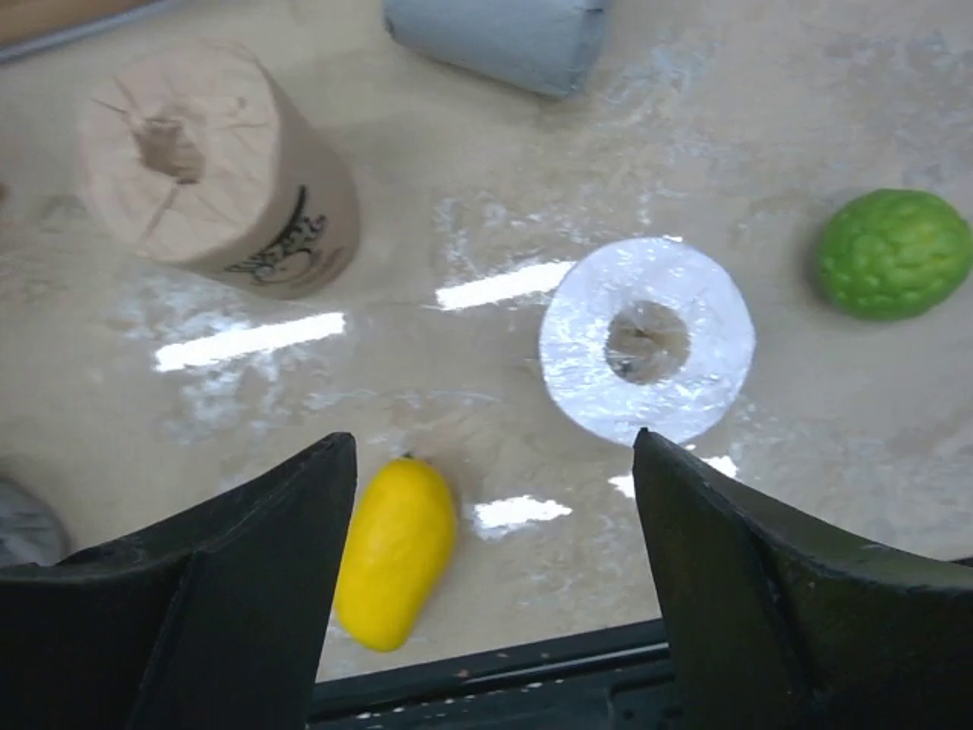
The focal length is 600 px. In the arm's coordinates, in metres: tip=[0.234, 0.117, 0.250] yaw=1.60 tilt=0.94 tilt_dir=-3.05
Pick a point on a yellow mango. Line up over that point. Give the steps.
Yellow mango: pixel (400, 543)
Going straight down, the gripper lands at: (532, 423)
Gap right in the image ~ -0.072 m
Gap up in the image ~ -0.066 m
Image right, in the arm's axes = (cos(yaw), sin(yaw)) = (cos(1.60), sin(1.60)) = (-0.029, 1.000)
Image up, in the arm's axes = (-sin(yaw), cos(yaw)) = (-1.000, -0.029)
Move = gap right * image right + gap up * image up = -0.072 * (-0.029, 1.000) + (-0.066) * (-1.000, -0.029) = (0.068, -0.070) m
Goal = tip + move = (0.234, 0.117) + (0.068, -0.070) = (0.302, 0.047) m
Length of the move = sqrt(0.068**2 + (-0.070)**2) = 0.098 m
Lined up before the move (within 0.02 m)? 0.098 >= 0.02, so no
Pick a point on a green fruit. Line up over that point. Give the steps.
Green fruit: pixel (897, 250)
Going straight down, the gripper lands at: (532, 423)
Gap right in the image ~ 0.195 m
Gap up in the image ~ 0.091 m
Image right, in the arm's axes = (cos(yaw), sin(yaw)) = (cos(1.60), sin(1.60)) = (-0.029, 1.000)
Image up, in the arm's axes = (-sin(yaw), cos(yaw)) = (-1.000, -0.029)
Move = gap right * image right + gap up * image up = 0.195 * (-0.029, 1.000) + 0.091 * (-1.000, -0.029) = (-0.097, 0.192) m
Goal = tip + move = (0.234, 0.117) + (-0.097, 0.192) = (0.137, 0.309) m
Length of the move = sqrt((-0.097)**2 + 0.192**2) = 0.215 m
Lined up before the move (within 0.02 m)? 0.215 >= 0.02, so no
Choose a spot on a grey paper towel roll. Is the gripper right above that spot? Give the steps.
Grey paper towel roll: pixel (538, 46)
Going straight down, the gripper lands at: (532, 423)
Gap right in the image ~ 0.009 m
Gap up in the image ~ 0.197 m
Image right, in the arm's axes = (cos(yaw), sin(yaw)) = (cos(1.60), sin(1.60)) = (-0.029, 1.000)
Image up, in the arm's axes = (-sin(yaw), cos(yaw)) = (-1.000, -0.029)
Move = gap right * image right + gap up * image up = 0.009 * (-0.029, 1.000) + 0.197 * (-1.000, -0.029) = (-0.197, 0.003) m
Goal = tip + move = (0.234, 0.117) + (-0.197, 0.003) = (0.037, 0.120) m
Length of the move = sqrt((-0.197)**2 + 0.003**2) = 0.197 m
Lined up (within 0.02 m)? 0.197 >= 0.02, so no
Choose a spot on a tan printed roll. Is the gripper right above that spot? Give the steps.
Tan printed roll: pixel (210, 175)
Going straight down, the gripper lands at: (532, 423)
Gap right in the image ~ -0.143 m
Gap up in the image ~ 0.117 m
Image right, in the arm's axes = (cos(yaw), sin(yaw)) = (cos(1.60), sin(1.60)) = (-0.029, 1.000)
Image up, in the arm's axes = (-sin(yaw), cos(yaw)) = (-1.000, -0.029)
Move = gap right * image right + gap up * image up = -0.143 * (-0.029, 1.000) + 0.117 * (-1.000, -0.029) = (-0.113, -0.146) m
Goal = tip + move = (0.234, 0.117) + (-0.113, -0.146) = (0.121, -0.029) m
Length of the move = sqrt((-0.113)**2 + (-0.146)**2) = 0.185 m
Lined up (within 0.02 m)? 0.185 >= 0.02, so no
